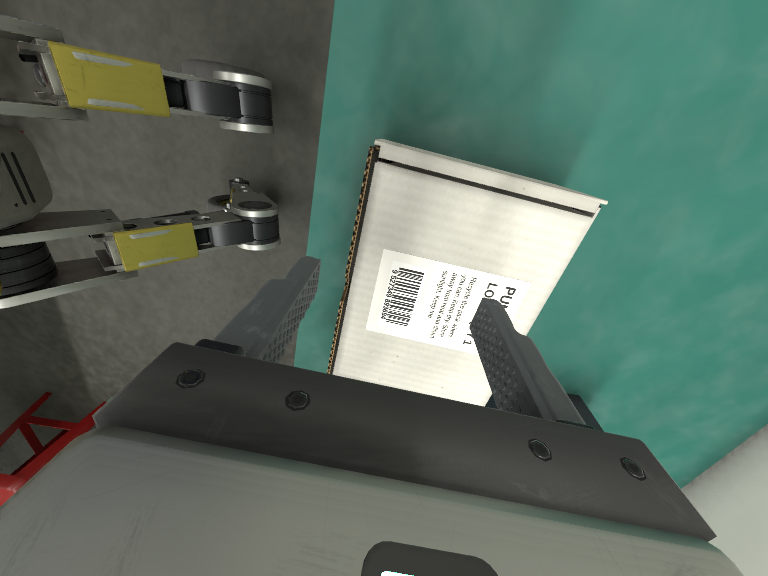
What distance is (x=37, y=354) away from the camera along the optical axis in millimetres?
1520

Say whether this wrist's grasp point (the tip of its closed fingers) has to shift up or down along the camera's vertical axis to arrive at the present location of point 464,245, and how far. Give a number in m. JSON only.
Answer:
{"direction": "up", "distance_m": 0.034}

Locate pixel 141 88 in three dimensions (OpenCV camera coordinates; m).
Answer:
(-0.351, -0.289, 0.419)

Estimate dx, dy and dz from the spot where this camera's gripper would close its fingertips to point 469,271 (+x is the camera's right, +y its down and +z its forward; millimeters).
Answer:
(57, -16, 66)

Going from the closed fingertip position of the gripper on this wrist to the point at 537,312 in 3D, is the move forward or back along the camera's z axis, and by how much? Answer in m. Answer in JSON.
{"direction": "forward", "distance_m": 0.078}

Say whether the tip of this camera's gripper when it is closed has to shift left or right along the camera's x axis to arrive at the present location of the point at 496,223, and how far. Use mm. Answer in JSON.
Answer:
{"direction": "right", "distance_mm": 70}

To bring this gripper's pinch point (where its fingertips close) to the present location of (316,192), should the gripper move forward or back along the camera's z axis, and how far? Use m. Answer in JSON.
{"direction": "forward", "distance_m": 0.119}

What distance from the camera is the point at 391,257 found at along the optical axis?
0.716ft

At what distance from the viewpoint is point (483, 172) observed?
0.605 feet

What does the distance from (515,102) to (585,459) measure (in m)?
0.26

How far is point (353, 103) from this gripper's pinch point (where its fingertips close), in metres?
0.18

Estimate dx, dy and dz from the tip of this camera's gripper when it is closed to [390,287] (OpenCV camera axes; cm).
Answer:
(-0.3, -0.4, 7.8)

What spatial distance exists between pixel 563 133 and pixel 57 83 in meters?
0.59

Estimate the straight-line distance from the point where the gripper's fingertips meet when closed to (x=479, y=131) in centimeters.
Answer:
17.6

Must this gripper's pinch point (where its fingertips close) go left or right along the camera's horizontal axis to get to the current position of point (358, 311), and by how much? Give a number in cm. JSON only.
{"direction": "left", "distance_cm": 2.9}

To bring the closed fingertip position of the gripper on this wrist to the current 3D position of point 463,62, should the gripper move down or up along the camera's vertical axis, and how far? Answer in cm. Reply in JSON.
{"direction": "up", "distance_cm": 17.5}

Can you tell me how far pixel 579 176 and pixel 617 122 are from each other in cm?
4.4

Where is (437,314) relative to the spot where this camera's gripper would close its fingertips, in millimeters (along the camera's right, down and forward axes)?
(36, 18, 85)

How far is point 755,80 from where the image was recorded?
216 mm

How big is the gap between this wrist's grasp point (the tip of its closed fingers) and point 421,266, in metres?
0.07
